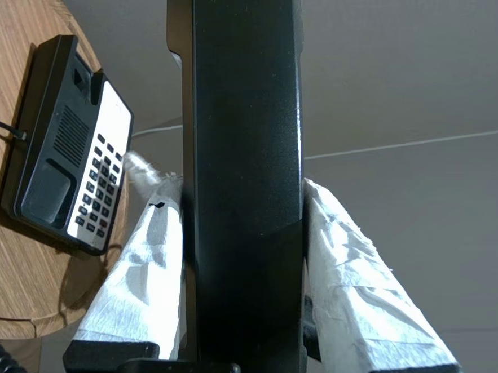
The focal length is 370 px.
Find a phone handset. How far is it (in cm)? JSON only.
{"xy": [243, 141], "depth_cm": 11.5}
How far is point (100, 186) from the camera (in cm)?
43.9
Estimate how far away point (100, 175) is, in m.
0.439
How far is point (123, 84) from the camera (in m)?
0.774
